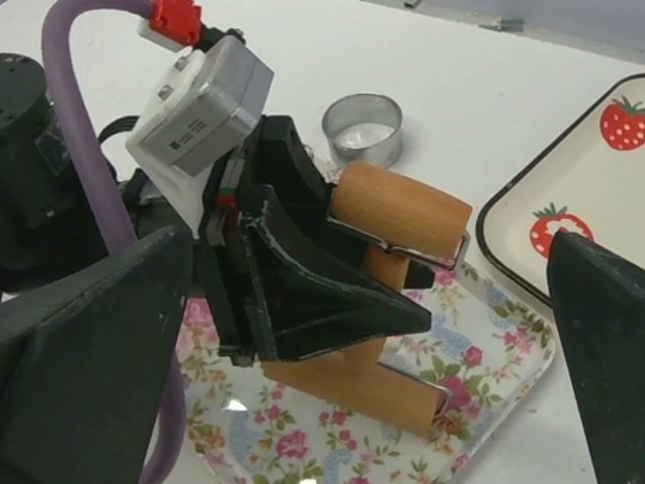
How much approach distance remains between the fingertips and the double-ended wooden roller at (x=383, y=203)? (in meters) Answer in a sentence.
The fingertips would draw level with the double-ended wooden roller at (x=383, y=203) after a forward move of 0.084 meters.

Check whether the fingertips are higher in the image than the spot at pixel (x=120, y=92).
No.

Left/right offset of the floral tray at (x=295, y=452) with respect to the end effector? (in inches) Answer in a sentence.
Centering the tool tip on the floral tray at (x=295, y=452) calls for a sideways translation of 2.0 inches left.

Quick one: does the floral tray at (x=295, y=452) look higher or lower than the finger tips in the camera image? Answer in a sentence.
In the camera image, the floral tray at (x=295, y=452) appears lower than the finger tips.

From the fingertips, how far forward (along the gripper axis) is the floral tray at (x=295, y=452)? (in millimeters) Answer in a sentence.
Along the gripper's pointing direction, the floral tray at (x=295, y=452) lies ahead of the fingertips by 28 millimeters.

